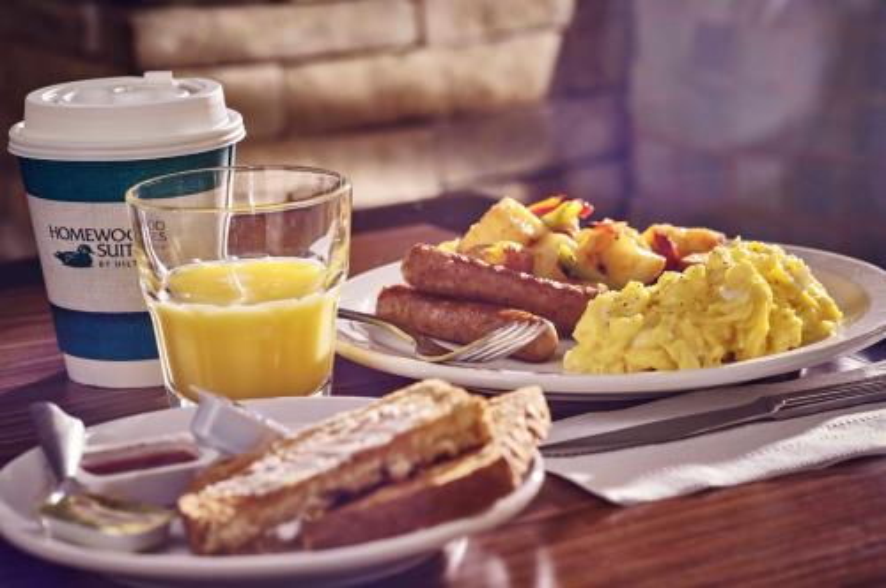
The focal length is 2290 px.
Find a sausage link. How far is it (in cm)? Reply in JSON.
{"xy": [495, 286], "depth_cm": 97.2}
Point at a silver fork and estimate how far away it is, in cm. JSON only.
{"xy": [459, 353], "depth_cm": 91.7}
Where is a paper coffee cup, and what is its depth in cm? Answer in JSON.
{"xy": [94, 209], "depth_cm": 91.6}
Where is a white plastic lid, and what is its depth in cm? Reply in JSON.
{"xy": [124, 119], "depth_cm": 91.1}
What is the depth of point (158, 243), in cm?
87.4
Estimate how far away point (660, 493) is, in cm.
80.2
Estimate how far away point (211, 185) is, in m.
0.91
